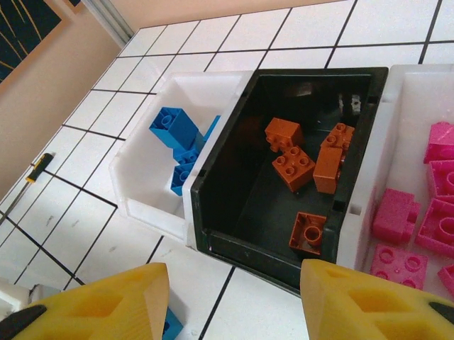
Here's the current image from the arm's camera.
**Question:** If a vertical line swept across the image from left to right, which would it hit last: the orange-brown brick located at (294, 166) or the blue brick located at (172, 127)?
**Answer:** the orange-brown brick

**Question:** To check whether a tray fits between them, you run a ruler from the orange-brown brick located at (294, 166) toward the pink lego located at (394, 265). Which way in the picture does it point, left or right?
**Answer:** right

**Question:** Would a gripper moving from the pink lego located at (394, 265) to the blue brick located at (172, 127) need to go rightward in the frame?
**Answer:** no

